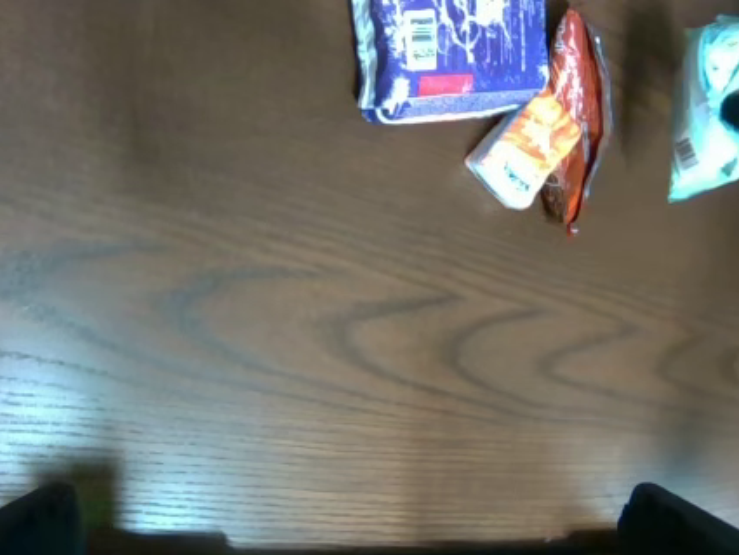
* **jaw tips to the purple packet forward along the gripper's pointing direction:** 312 mm
* **the purple packet horizontal side vs hand:** right
